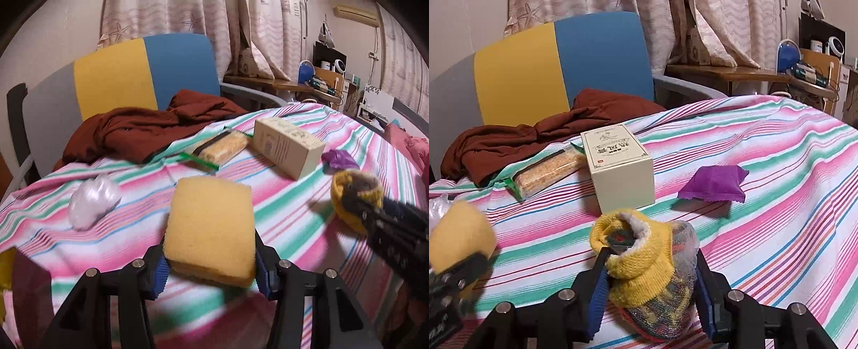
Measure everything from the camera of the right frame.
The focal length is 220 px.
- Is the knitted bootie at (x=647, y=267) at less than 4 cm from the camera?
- No
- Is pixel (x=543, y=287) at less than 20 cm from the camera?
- Yes
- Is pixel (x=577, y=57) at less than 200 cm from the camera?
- Yes
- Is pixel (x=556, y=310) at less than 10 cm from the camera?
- Yes
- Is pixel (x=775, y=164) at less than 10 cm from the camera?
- No
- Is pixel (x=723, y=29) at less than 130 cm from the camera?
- Yes
